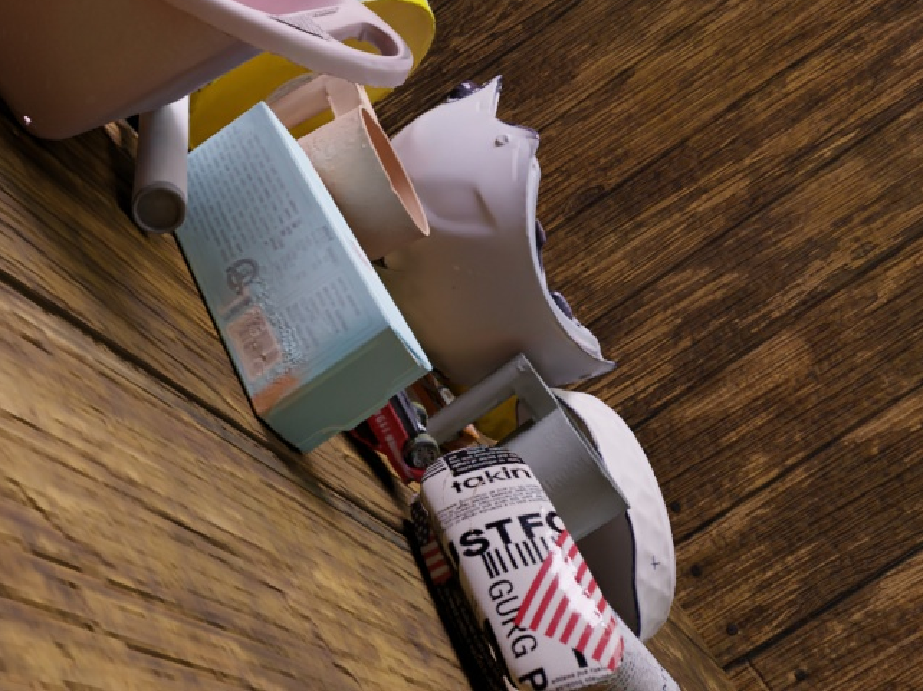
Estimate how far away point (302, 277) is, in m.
0.630
